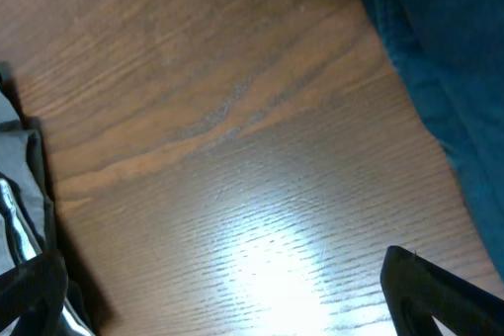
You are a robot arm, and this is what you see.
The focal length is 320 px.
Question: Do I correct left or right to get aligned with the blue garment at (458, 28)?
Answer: My answer: right.

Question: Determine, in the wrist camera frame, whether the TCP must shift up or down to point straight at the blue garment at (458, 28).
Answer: Looks like up.

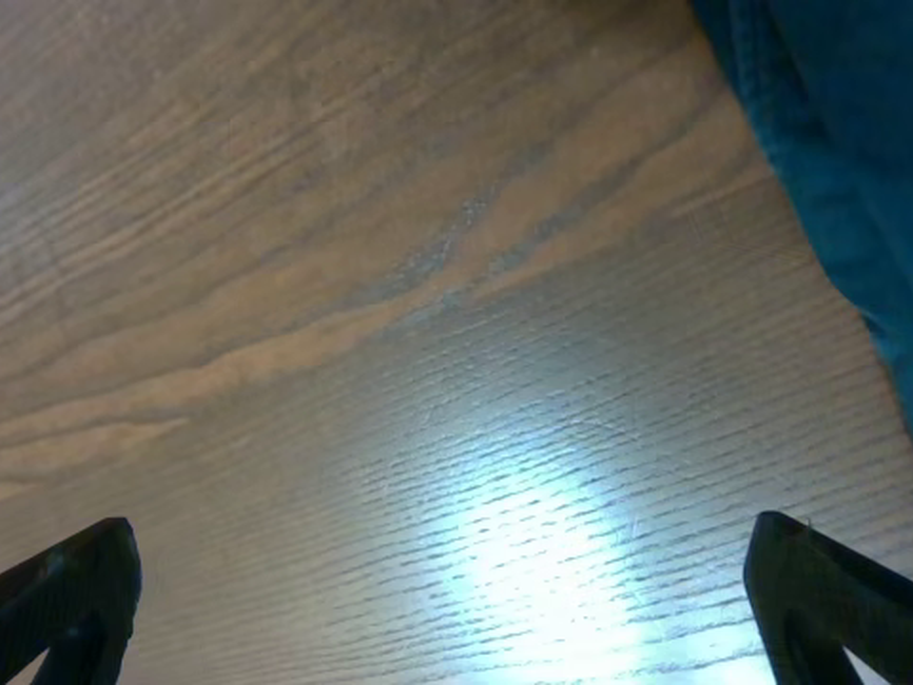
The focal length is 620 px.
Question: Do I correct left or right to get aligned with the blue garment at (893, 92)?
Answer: My answer: right.

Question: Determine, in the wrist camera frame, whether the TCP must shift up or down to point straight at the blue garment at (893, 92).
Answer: Looks like up.

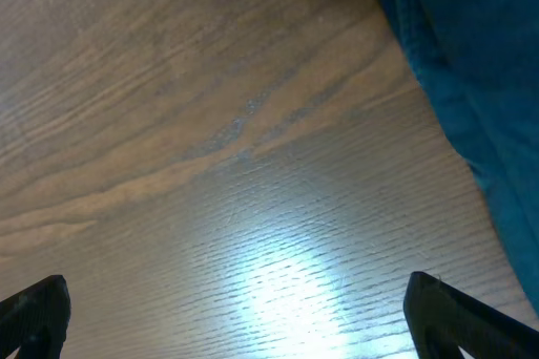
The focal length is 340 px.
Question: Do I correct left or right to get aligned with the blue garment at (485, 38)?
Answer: My answer: right.

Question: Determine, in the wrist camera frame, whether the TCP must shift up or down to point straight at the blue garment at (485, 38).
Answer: Looks like up.

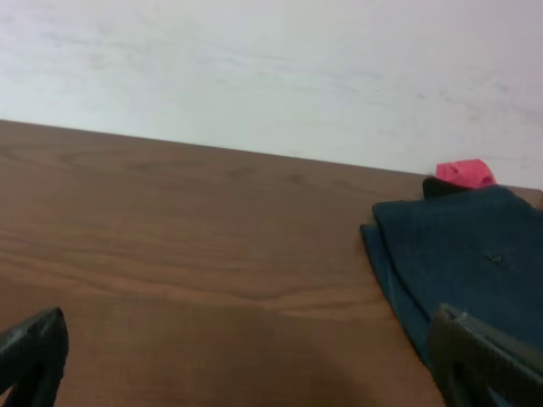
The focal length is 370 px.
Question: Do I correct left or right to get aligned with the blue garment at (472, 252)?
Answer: My answer: right.

